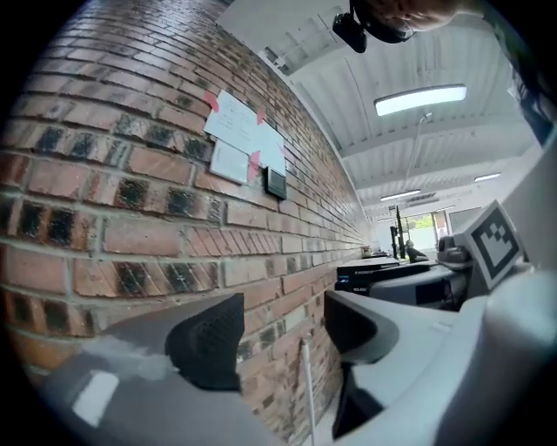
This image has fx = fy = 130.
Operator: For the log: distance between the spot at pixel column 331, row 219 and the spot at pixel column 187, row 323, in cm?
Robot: around 83.9 cm
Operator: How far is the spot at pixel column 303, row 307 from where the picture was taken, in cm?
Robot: around 41.2 cm
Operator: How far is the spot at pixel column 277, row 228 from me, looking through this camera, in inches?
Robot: around 14.6 in
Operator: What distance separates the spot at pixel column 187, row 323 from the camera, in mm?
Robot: around 42 mm
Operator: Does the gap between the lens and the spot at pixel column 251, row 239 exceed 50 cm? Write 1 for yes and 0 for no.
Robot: 0
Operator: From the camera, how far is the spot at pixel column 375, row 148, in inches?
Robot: around 65.1 in
